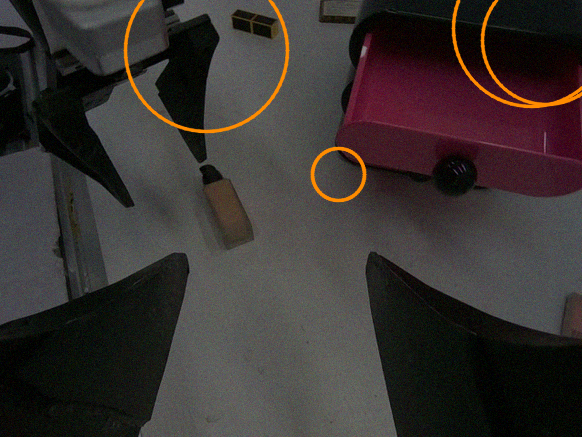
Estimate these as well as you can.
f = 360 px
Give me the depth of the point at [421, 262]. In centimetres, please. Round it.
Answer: Estimated at 36 centimeters.
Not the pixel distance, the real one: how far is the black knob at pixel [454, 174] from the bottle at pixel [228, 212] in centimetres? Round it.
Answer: The distance is about 21 centimeters.
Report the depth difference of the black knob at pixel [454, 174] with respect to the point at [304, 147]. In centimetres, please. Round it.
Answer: Roughly -21 centimeters.
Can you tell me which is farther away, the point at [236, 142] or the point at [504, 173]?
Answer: The point at [236, 142] is further.
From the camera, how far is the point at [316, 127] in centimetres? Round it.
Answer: The camera is 47 centimeters from the point at [316, 127].
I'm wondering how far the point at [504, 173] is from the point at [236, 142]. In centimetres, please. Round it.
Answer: Just about 31 centimeters.
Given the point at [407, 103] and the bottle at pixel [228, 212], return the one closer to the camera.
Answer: It looks like the point at [407, 103] is nearer.
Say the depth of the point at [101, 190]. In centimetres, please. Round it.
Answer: I'd say 41 centimeters.
